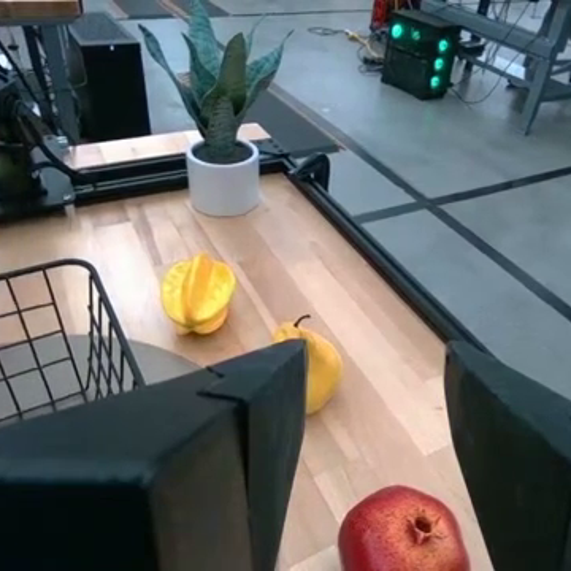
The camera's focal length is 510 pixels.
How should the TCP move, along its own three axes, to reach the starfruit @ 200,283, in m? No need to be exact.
left by 0.13 metres; down by 0.12 metres; forward by 0.37 metres
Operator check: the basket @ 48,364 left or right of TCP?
left
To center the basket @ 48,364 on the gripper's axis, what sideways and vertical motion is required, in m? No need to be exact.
left by 0.24 metres; down by 0.16 metres
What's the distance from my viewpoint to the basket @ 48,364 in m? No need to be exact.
approximately 0.43 metres
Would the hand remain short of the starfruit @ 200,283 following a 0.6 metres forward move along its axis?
no
